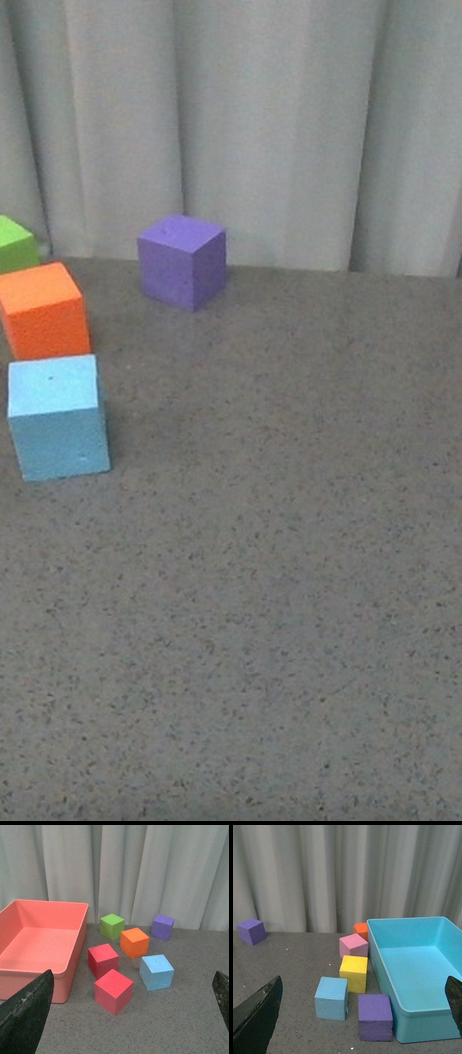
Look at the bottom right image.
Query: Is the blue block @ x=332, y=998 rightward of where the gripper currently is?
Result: No
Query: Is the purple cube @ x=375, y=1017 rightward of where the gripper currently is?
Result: Yes
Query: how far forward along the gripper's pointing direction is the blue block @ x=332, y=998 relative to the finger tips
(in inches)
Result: 7.5 inches
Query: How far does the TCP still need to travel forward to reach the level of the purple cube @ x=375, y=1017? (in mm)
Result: 148 millimeters
